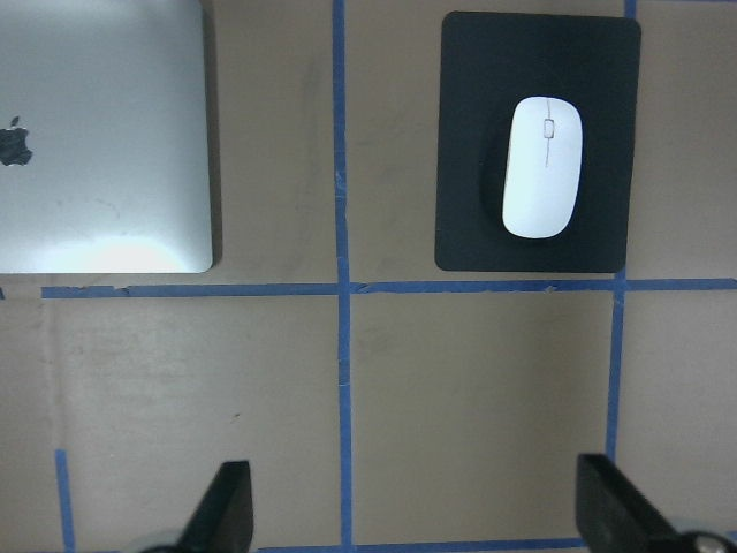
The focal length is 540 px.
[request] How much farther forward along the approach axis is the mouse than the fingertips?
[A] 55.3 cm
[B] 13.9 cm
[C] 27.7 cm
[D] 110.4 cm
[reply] [C] 27.7 cm
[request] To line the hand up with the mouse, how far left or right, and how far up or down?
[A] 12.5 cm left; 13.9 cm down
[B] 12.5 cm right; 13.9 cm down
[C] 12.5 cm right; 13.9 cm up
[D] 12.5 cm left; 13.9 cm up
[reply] [C] 12.5 cm right; 13.9 cm up
